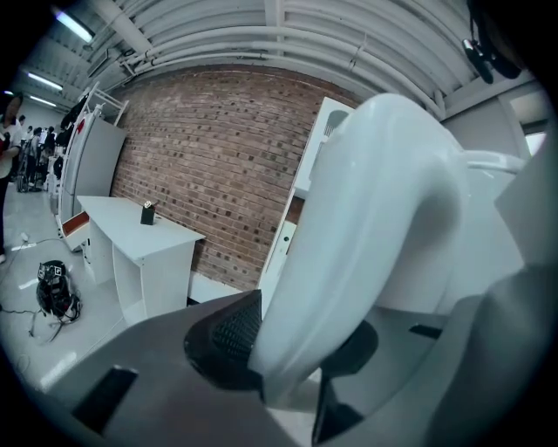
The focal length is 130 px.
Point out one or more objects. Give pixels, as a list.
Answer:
- curved white handle [376, 218]

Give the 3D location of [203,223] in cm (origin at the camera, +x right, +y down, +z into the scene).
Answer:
(-64.2, -1.1, 103.5)

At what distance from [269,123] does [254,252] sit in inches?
43.51

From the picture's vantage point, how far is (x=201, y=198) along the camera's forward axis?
101.7 centimetres

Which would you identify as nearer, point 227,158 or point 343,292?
point 343,292

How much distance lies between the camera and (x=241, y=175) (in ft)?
3.29

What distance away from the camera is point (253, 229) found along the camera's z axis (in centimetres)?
104.5

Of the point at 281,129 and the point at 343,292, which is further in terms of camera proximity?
the point at 281,129

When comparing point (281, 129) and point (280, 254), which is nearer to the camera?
point (280, 254)

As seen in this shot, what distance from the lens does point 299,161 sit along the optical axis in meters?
1.00

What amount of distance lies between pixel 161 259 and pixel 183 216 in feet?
1.76

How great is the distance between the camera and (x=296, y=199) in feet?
3.36

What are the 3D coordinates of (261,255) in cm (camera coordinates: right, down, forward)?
(-14.8, 25.7, 106.7)

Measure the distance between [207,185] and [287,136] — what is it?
0.78 meters

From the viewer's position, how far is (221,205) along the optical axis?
1024mm

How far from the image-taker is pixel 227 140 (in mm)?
973

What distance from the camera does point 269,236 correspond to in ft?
3.45

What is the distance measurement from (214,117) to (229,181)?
66.3 cm
